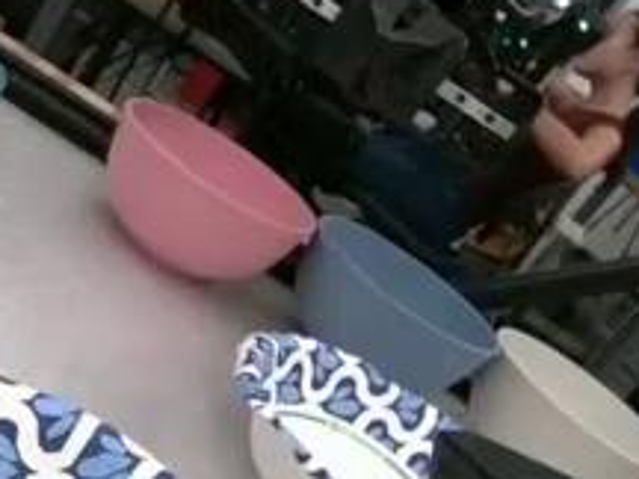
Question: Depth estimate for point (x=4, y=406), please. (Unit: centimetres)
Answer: 32.9

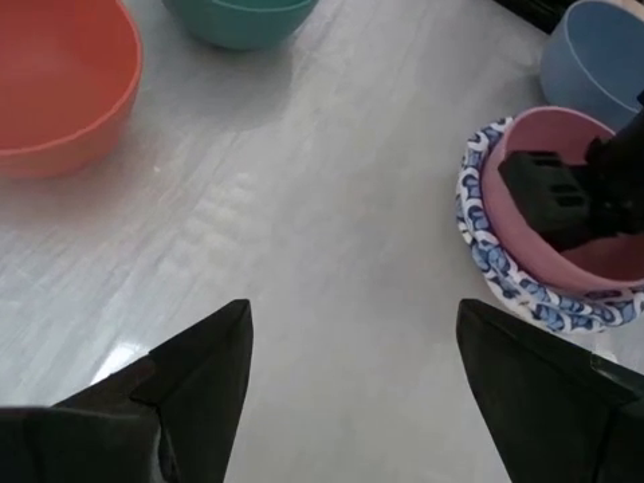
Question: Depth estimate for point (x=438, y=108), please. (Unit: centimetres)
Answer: 44.5

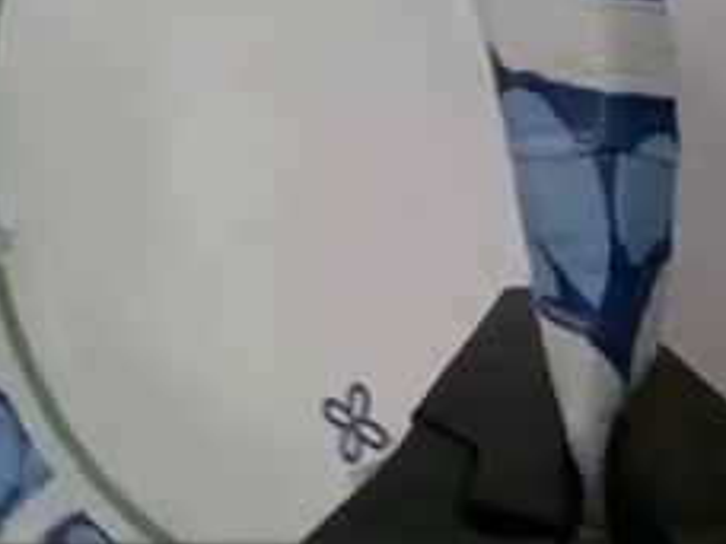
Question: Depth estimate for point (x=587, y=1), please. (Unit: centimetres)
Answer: 7.7

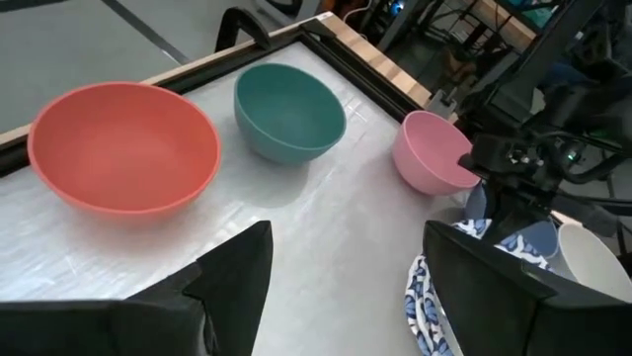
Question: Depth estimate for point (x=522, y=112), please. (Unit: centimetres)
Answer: 50.5

